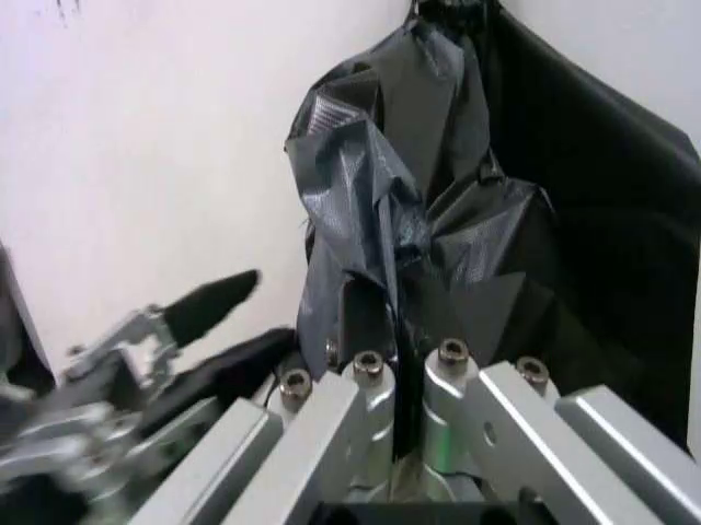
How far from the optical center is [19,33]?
46.7cm

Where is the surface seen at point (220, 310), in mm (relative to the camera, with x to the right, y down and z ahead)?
(-83, 22, 234)

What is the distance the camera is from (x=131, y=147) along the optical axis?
0.449 m

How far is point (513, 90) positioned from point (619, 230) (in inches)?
4.19

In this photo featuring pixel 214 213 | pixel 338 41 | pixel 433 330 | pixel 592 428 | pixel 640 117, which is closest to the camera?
pixel 592 428

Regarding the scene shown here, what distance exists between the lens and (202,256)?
1.491ft

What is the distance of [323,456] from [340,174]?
0.072 m

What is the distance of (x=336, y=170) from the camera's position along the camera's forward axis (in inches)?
4.66

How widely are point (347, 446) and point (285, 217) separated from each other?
0.338 m

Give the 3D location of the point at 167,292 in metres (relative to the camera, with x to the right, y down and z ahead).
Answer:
(-0.250, 0.028, 0.492)

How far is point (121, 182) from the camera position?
18.52 inches

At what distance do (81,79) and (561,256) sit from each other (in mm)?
562

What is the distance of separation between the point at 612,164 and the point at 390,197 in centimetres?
21.4

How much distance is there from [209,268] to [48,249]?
12.36 inches

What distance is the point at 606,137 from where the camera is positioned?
241mm

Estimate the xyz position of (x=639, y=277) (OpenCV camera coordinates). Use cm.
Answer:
(20.8, 0.6, 25.1)

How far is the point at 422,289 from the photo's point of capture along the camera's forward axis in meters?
0.115

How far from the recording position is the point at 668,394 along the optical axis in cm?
26.3

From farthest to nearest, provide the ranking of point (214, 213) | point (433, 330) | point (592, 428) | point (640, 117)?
1. point (214, 213)
2. point (640, 117)
3. point (433, 330)
4. point (592, 428)

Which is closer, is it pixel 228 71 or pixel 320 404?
pixel 320 404

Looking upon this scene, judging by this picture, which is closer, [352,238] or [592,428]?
[592,428]

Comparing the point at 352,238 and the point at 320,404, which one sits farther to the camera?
the point at 352,238

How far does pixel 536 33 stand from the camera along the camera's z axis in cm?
27.6
